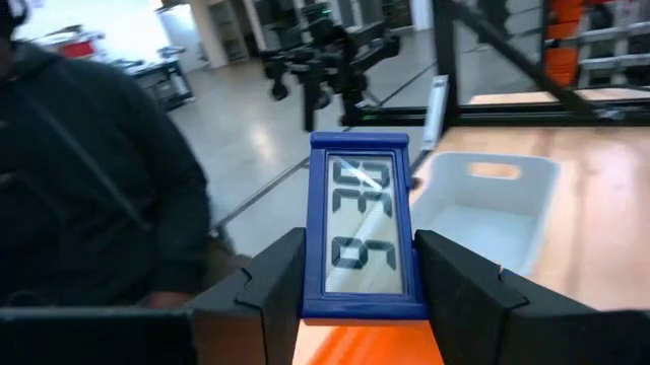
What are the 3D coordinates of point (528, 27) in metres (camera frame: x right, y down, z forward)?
(1.379, -1.061, 2.223)

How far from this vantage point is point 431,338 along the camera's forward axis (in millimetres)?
294

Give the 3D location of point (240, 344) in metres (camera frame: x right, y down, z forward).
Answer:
(-0.013, 0.024, 0.048)

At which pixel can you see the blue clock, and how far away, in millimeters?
(358,225), 103 millimeters

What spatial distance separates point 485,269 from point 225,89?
5.651 m

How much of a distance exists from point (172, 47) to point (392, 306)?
580.4 cm

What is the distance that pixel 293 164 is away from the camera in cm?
283.2

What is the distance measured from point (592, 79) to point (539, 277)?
197.3 cm

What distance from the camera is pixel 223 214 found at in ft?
7.811

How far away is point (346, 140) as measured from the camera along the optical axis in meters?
0.111

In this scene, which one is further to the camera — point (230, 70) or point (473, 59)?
point (230, 70)

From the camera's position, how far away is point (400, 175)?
0.353ft

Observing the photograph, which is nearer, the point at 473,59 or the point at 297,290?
the point at 297,290

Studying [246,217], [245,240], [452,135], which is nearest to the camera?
[452,135]

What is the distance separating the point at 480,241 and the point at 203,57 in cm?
585.2

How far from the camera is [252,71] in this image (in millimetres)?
5686

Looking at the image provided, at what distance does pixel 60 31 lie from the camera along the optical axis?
4.080 m

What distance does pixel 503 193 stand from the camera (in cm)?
39.7
